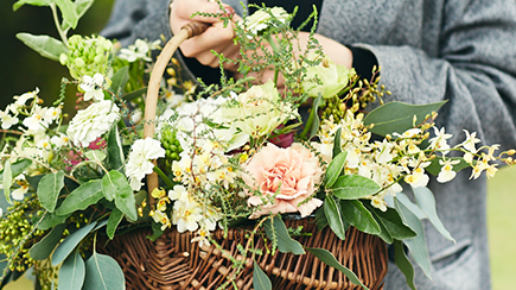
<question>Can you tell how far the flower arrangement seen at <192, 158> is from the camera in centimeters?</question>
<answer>91.7 centimeters</answer>
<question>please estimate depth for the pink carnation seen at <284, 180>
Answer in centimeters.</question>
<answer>90.6 centimeters</answer>
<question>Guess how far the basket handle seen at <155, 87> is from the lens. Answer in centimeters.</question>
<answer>96.1 centimeters</answer>
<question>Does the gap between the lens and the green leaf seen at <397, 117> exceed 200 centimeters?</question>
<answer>nope</answer>
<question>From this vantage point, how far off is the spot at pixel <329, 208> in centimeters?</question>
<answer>92.1 centimeters</answer>
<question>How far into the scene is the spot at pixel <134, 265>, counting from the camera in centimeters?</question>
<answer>97.2 centimeters</answer>
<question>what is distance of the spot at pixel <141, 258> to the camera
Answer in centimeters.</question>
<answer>96.4 centimeters</answer>
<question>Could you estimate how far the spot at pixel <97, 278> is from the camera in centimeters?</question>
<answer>94.8 centimeters</answer>
